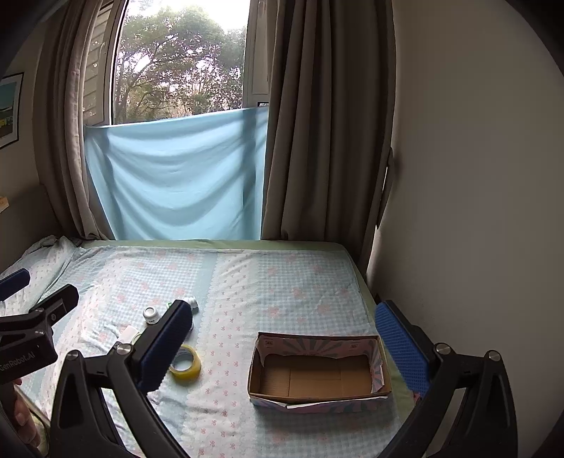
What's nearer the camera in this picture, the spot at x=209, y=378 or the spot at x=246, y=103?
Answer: Weighing the spot at x=209, y=378 against the spot at x=246, y=103 for camera distance, the nearer is the spot at x=209, y=378.
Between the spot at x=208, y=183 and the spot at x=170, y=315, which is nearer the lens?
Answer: The nearer to the camera, of the spot at x=170, y=315 and the spot at x=208, y=183, is the spot at x=170, y=315.
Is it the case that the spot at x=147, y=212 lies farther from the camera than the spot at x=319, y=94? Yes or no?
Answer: Yes
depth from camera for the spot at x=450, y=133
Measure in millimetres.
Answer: From the viewpoint of this photo, the spot at x=450, y=133 is 422 mm away.
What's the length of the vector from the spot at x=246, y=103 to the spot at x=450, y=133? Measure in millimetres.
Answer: A string stretched from the spot at x=246, y=103 to the spot at x=450, y=133 would measure 880 mm.
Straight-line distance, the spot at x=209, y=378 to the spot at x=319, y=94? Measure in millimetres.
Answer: From the spot at x=209, y=378 to the spot at x=319, y=94 it is 987 mm.
